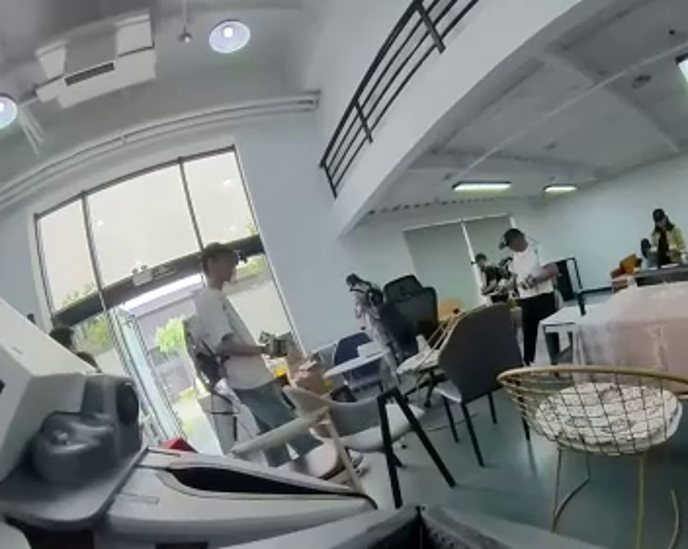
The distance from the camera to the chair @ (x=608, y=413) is 54 centimeters.
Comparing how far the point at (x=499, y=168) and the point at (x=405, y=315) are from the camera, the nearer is the point at (x=405, y=315).
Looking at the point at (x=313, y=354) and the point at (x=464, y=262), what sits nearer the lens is the point at (x=313, y=354).
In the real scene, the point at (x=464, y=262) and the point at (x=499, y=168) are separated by 201 centimeters, point to point.
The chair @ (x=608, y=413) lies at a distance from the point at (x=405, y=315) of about 186 centimeters.
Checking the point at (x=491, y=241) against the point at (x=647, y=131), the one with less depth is the point at (x=647, y=131).
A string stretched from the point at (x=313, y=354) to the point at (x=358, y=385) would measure 219 centimeters.
